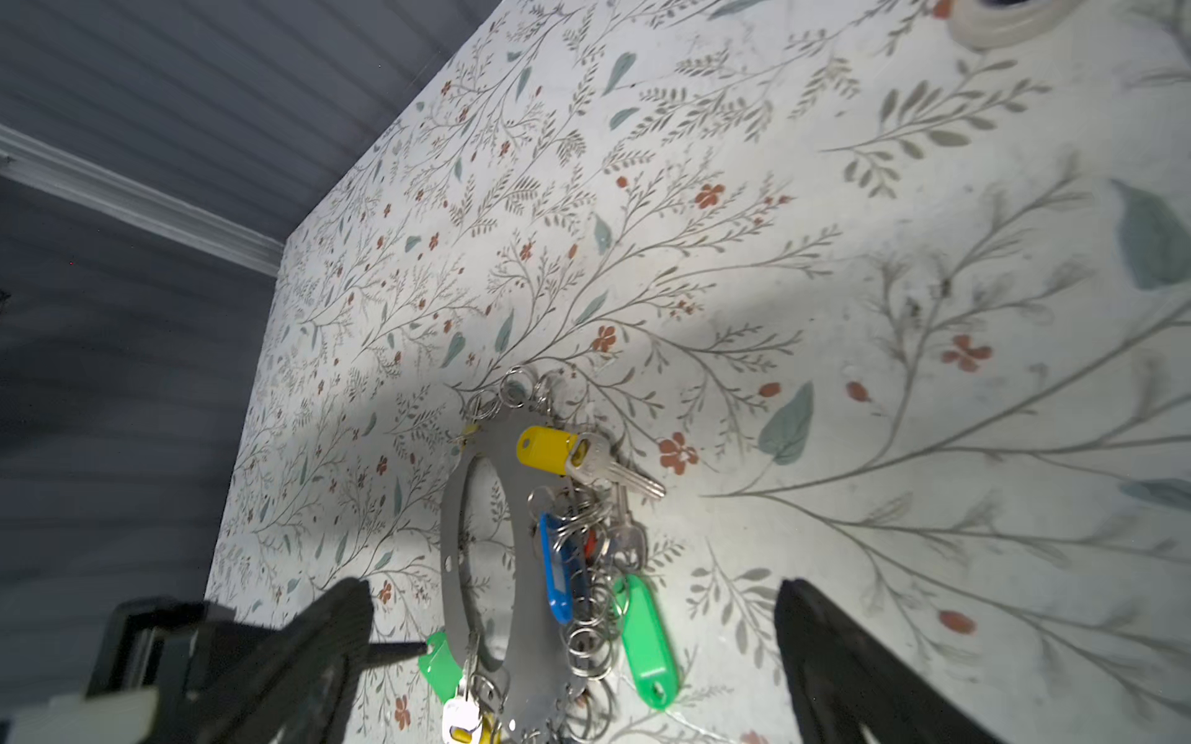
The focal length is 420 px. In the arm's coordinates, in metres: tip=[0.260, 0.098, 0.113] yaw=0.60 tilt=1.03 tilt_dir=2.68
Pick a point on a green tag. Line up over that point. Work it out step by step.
Green tag: at (647, 644)
Where the gripper would land: (731, 572)
Gap right in the image ≈ -0.041 m
Gap up in the image ≈ -0.028 m
Image right, in the arm's axes = (cos(yaw), sin(yaw)) = (cos(0.60), sin(0.60)) = (0.825, 0.565)
Image up, in the arm's axes = (-sin(yaw), cos(yaw)) = (-0.565, 0.825)
Move = gap right × image right + gap up × image up = -0.041 × (0.825, 0.565) + (-0.028) × (-0.565, 0.825) = (-0.018, -0.046) m
Target = tip + move = (0.260, 0.098) + (-0.018, -0.046) = (0.242, 0.052) m
Distance to move = √((-0.018)² + (-0.046)²) = 0.049 m
Lined up already (within 0.02 m)? 0.049 ≥ 0.02, so no
